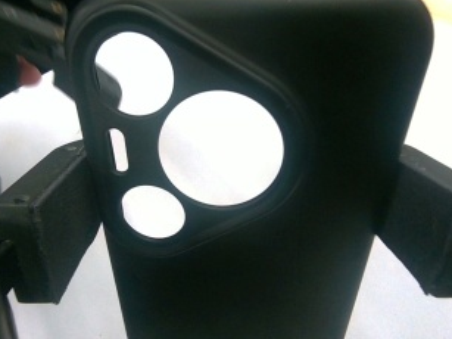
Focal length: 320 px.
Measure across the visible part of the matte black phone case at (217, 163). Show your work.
Actual size ~ 7.7 cm
Edges: (92, 166), (397, 161)
Apparent size = sqrt((397 - 92)**2 + (166 - 161)**2) = 305 px
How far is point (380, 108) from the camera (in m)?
0.073
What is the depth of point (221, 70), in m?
0.070
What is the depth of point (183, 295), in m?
0.096
